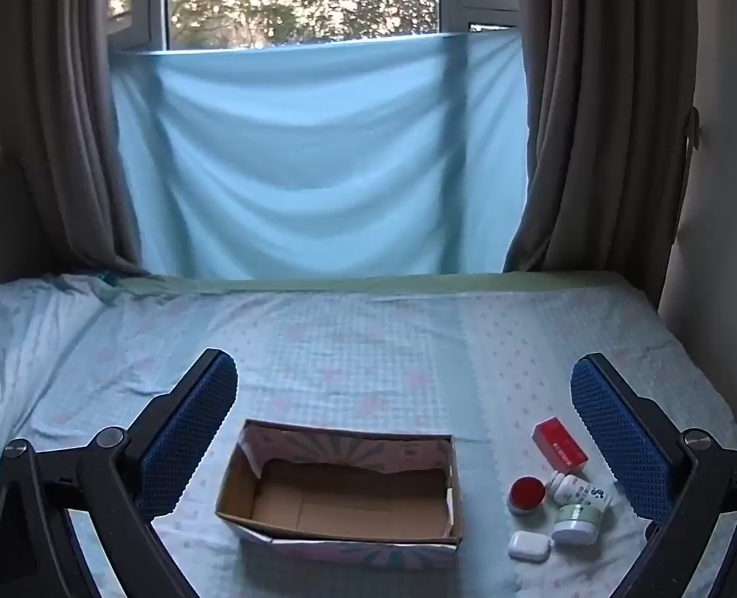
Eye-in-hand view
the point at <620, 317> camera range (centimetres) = 80.9
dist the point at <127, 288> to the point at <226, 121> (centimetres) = 57.5
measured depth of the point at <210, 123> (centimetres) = 103.4
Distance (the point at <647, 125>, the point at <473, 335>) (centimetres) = 70.6
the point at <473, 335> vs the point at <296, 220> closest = point at <473, 335>
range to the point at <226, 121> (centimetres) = 103.0
